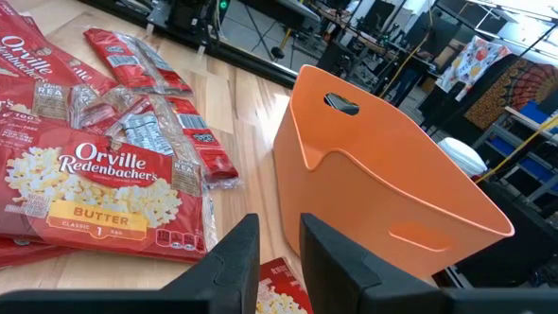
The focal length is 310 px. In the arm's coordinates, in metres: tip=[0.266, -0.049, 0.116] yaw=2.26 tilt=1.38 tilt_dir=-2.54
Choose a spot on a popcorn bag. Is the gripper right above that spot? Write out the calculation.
Popcorn bag: at (73, 189)
Spot straight below the gripper: below the image
Offset right in the image ≈ -0.098 m
Offset up in the image ≈ 0.078 m
Image right, in the arm's axes = (cos(yaw), sin(yaw)) = (cos(2.26), sin(2.26)) = (-0.636, 0.772)
Image up, in the arm's axes = (-sin(yaw), cos(yaw)) = (-0.772, -0.636)
Move = offset right × image right + offset up × image up = -0.098 × (-0.636, 0.772) + 0.078 × (-0.772, -0.636) = (0.002, -0.125) m
Goal = tip + move = (0.266, -0.049) + (0.002, -0.125) = (0.268, -0.174) m
Length of the move = √(0.002² + (-0.125)²) = 0.125 m
Lined up (within 0.02 m)? 0.125 ≥ 0.02, so no
